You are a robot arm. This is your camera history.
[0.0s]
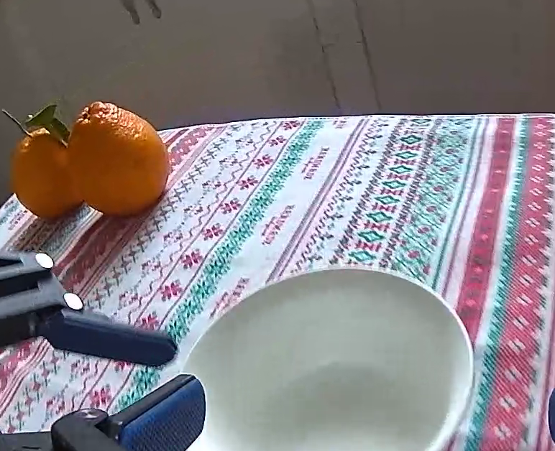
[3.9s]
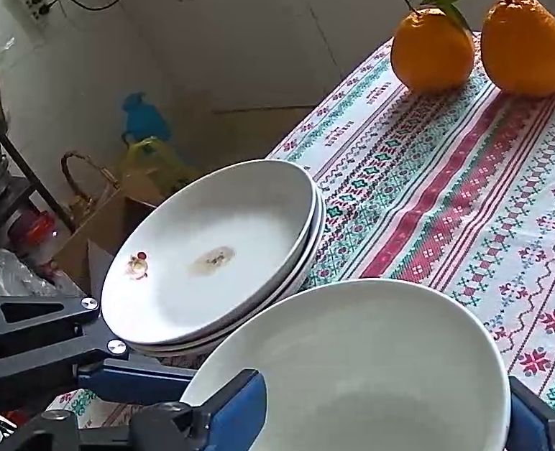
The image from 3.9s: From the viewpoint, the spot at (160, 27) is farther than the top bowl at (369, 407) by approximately 161.5 centimetres.
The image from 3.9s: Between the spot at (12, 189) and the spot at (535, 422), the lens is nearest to the spot at (535, 422).
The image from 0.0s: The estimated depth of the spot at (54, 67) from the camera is 125.9 centimetres.
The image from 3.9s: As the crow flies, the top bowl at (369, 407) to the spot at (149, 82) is 193.3 centimetres.
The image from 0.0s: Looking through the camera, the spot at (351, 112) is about 105.0 centimetres away.
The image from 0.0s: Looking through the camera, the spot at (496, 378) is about 21.1 centimetres away.
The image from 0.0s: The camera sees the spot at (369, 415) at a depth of 21.3 centimetres.
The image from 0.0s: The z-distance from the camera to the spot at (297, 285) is 22.4 centimetres.
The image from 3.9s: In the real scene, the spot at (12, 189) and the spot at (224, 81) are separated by 79.2 centimetres, point to point.
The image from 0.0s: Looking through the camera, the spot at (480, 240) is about 27.8 centimetres away.
